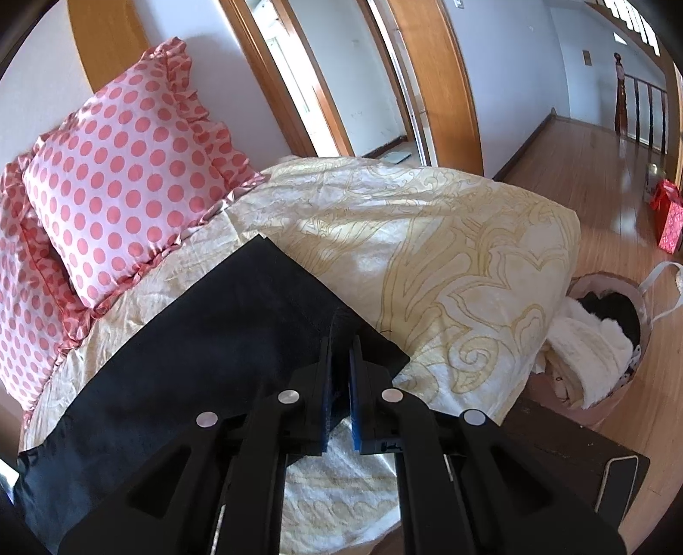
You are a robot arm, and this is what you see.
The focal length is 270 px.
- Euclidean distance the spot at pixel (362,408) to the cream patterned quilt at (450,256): 5 inches
